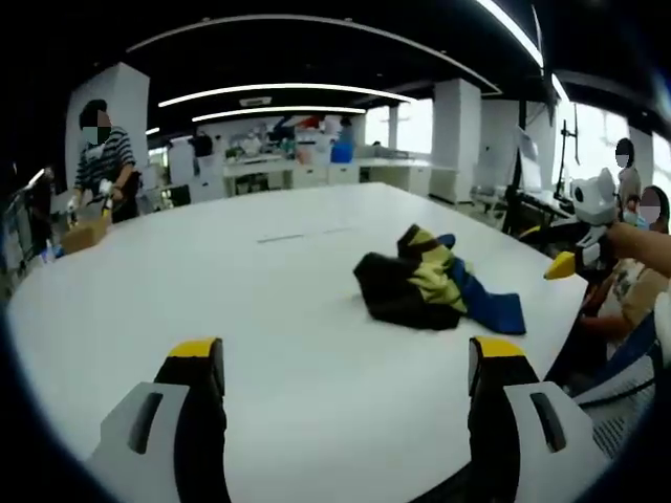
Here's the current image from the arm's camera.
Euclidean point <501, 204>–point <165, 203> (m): 4.14
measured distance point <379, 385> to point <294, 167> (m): 2.41
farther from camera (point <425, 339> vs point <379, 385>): point <425, 339>
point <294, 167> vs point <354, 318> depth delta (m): 2.00
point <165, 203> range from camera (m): 2.17
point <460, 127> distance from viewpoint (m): 3.28
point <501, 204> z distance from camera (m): 2.06
